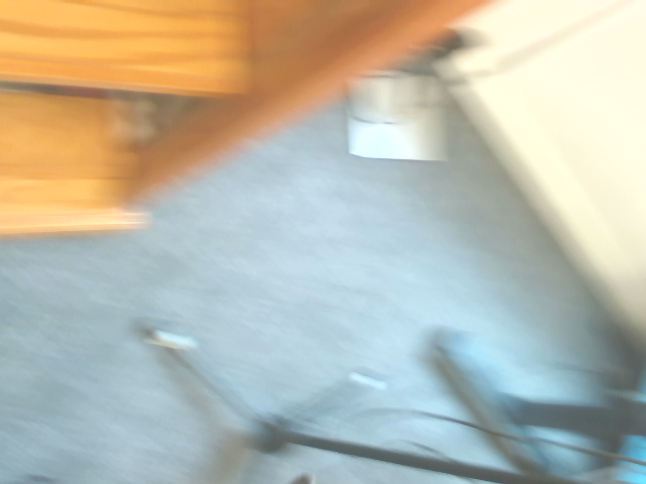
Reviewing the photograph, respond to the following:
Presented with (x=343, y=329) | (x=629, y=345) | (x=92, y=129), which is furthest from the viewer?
(x=629, y=345)

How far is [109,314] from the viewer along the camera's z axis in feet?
3.483

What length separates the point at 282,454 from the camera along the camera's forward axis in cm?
124.5

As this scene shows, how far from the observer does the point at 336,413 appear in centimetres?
130.5

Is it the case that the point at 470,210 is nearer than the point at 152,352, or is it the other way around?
the point at 152,352

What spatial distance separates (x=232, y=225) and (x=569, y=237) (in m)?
1.174

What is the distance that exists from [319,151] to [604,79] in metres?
0.727

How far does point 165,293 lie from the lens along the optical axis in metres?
1.113

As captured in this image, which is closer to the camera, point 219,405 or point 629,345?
point 219,405

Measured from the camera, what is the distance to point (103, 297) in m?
1.057

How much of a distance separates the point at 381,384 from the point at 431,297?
25.1cm

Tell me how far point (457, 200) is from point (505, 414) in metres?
0.551

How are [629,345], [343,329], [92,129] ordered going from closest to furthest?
1. [92,129]
2. [343,329]
3. [629,345]

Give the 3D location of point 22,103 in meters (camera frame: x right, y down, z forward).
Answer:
(-0.452, -0.199, 0.924)

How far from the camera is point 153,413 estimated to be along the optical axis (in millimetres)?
1103

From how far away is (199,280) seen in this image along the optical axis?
115.0 cm

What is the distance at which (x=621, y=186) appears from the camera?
172.9 cm

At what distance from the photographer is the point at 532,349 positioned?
1.735 meters

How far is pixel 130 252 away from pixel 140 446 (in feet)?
1.128

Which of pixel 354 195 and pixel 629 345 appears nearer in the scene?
pixel 354 195

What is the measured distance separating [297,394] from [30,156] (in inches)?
26.43

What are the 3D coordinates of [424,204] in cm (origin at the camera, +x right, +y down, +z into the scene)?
(24.2, -7.8, 148.8)

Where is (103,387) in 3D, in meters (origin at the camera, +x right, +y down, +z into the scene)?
(-0.379, 0.260, 1.057)
